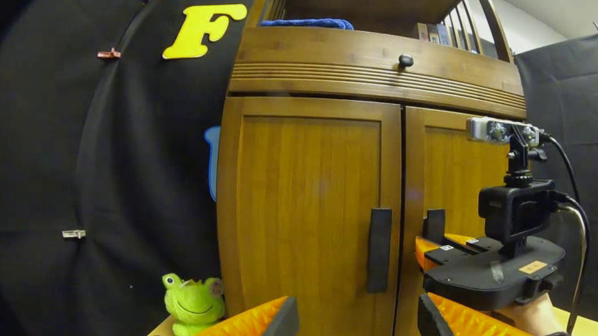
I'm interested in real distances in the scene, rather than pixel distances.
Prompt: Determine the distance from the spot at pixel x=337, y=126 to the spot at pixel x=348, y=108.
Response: about 36 millimeters

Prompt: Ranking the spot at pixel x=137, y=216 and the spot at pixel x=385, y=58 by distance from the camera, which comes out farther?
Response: the spot at pixel x=137, y=216

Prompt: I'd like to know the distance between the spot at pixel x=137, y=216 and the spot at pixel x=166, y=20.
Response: about 869 millimeters

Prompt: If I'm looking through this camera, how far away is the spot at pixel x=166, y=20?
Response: about 829 millimeters

